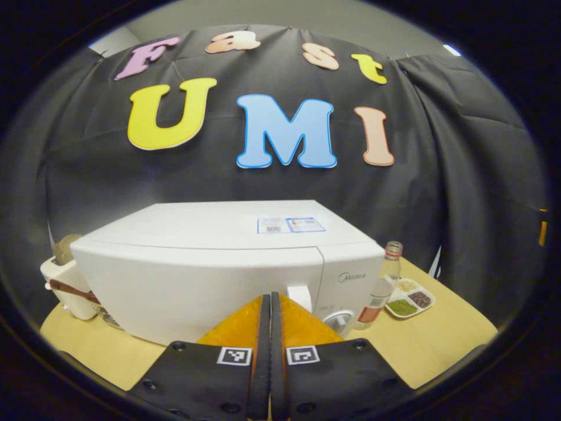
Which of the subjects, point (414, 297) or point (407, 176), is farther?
point (407, 176)

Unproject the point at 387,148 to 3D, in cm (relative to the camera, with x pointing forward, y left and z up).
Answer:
(70.4, -49.2, 31.9)

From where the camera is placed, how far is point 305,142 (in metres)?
0.635

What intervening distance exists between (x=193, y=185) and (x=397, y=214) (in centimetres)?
84.1

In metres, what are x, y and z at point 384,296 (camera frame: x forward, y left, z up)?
(0.270, -0.196, -0.178)

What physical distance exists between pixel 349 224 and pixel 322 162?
0.460 m

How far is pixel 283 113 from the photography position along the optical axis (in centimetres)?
60.3

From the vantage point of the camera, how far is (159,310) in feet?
0.529

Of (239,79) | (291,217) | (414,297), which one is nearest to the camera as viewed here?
(291,217)

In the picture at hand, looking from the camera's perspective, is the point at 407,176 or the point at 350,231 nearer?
the point at 350,231

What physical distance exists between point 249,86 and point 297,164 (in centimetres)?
40.1

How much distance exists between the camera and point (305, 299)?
0.501ft

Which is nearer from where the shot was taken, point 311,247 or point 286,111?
point 311,247

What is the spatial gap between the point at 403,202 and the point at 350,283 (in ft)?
2.405

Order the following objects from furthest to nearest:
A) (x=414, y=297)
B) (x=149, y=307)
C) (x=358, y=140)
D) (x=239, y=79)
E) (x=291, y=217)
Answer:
(x=358, y=140)
(x=239, y=79)
(x=414, y=297)
(x=291, y=217)
(x=149, y=307)

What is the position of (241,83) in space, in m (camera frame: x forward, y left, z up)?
(0.546, 0.139, 0.554)

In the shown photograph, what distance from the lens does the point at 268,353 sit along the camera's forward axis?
0.209 feet

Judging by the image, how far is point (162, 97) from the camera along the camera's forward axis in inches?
18.81

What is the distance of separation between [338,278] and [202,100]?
72.7 centimetres

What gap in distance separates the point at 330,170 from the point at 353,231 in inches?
19.30

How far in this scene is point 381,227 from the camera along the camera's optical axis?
713 millimetres

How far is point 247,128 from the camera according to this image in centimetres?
58.4

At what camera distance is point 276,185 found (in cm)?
64.7
